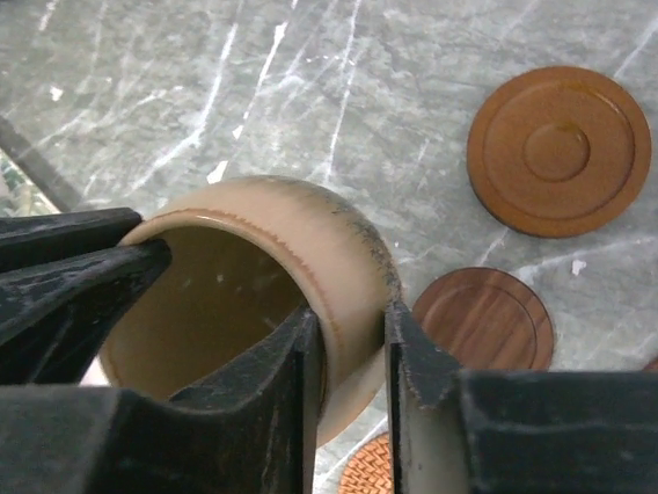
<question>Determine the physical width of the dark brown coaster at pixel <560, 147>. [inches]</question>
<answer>4.2</answer>
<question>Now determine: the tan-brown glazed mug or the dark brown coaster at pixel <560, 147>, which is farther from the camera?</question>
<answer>dark brown coaster</answer>
